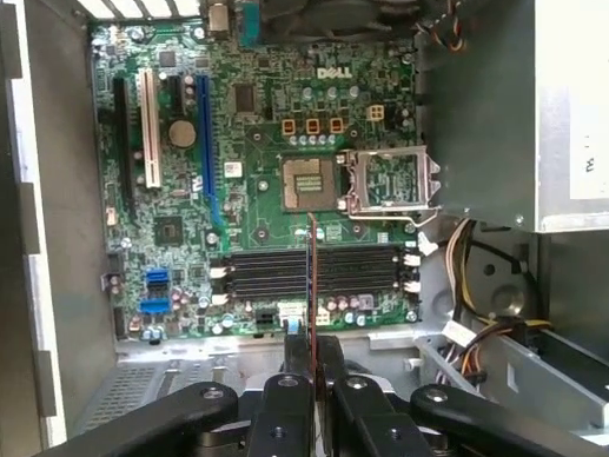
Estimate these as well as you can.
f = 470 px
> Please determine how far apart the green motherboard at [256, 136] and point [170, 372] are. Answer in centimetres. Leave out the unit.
19.3
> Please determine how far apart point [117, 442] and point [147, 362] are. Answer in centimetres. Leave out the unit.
30.9
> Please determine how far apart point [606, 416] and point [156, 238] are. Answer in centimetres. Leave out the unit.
30.7
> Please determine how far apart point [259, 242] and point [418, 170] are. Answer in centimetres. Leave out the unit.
13.3
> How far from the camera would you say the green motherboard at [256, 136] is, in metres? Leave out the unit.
0.356
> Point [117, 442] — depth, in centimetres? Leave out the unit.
8.6
